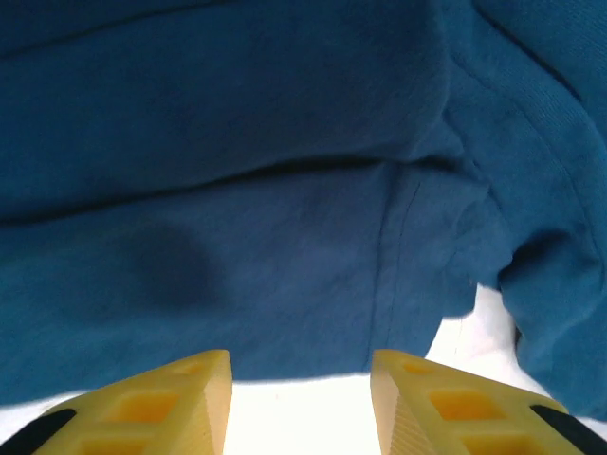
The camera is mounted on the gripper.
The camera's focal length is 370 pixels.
1. Camera-to-point at (237, 96) range?
The z-distance from the camera to the point at (237, 96) is 3.6 inches.
2. farther from camera: the point at (238, 353) or the point at (334, 63)?
In this photo, of the point at (238, 353) and the point at (334, 63), the more distant one is the point at (238, 353).
3. quick check: the point at (174, 215) or the point at (540, 155) closer to cam?
The point at (174, 215) and the point at (540, 155) differ in depth, and the closer of them is the point at (174, 215).
4. How far does the camera sit from the point at (58, 120)?
The point at (58, 120) sits 3.2 inches from the camera.
5. distance from the point at (238, 353) to the point at (174, 215)?
The segment joining the point at (238, 353) and the point at (174, 215) has a length of 2.0 inches.
6. Based on this photo, what's the distance between the point at (237, 96) and the point at (477, 151)?
A straight line from the point at (237, 96) to the point at (477, 151) would be 3.4 inches long.
